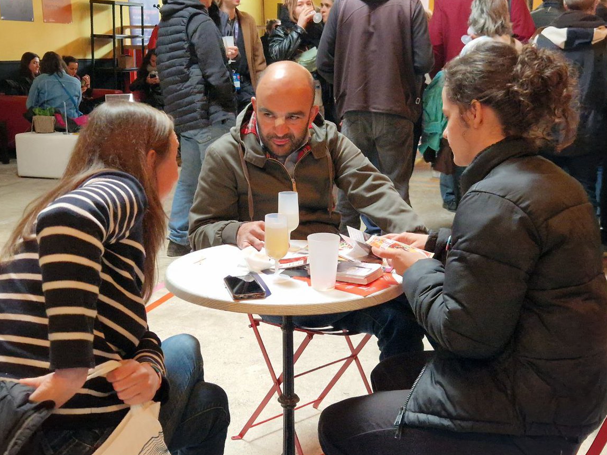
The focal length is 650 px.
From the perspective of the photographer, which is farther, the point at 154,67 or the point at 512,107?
the point at 154,67

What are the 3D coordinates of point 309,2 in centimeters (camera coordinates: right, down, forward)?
(5, -181, 526)

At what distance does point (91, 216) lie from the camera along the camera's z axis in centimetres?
119

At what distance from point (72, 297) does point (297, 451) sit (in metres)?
1.26

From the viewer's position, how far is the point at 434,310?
56.4 inches

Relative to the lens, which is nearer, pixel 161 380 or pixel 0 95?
pixel 161 380

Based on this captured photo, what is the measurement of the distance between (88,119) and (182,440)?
817 millimetres

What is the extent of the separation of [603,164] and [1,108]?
23.8ft

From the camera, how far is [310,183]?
2.38 meters

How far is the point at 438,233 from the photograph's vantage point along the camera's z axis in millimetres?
2038

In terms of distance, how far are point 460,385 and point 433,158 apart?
3.51 m

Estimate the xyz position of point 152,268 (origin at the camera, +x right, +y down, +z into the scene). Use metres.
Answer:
(-0.37, 0.10, 1.59)

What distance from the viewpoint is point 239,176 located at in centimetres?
231

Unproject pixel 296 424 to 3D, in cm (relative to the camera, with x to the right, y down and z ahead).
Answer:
(-3, 75, 249)

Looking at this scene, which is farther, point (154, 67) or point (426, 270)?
point (154, 67)

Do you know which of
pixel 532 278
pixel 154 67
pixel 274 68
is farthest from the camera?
pixel 154 67

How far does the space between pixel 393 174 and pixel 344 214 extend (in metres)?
0.43

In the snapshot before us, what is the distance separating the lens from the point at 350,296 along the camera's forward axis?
5.42ft

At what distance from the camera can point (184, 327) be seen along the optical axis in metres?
3.31

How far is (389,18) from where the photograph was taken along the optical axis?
4034mm

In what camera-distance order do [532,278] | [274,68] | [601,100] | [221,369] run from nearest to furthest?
[532,278] < [274,68] < [221,369] < [601,100]

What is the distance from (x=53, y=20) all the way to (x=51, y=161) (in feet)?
11.5

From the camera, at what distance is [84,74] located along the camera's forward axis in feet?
33.2
